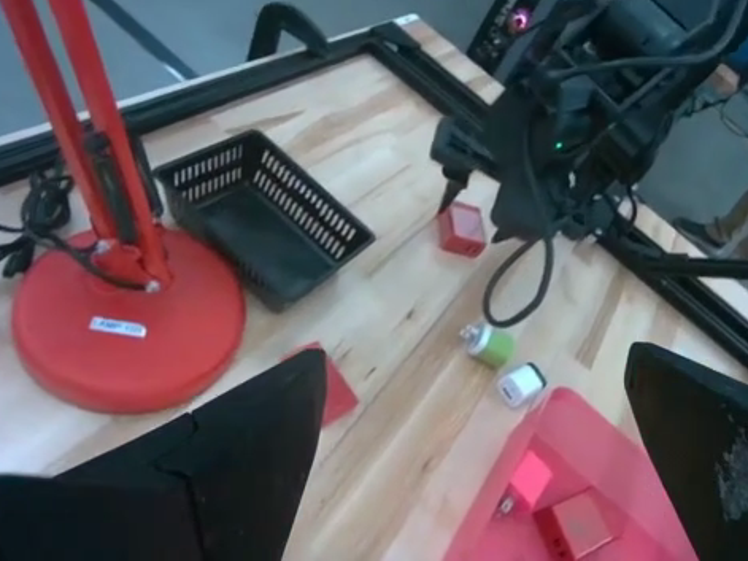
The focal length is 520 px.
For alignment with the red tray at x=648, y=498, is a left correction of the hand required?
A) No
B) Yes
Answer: A)
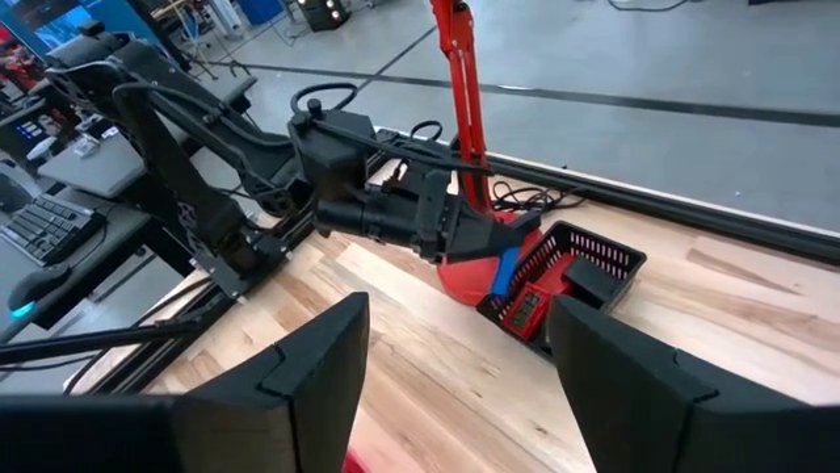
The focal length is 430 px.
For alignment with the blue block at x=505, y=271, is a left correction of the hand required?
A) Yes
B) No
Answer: B)
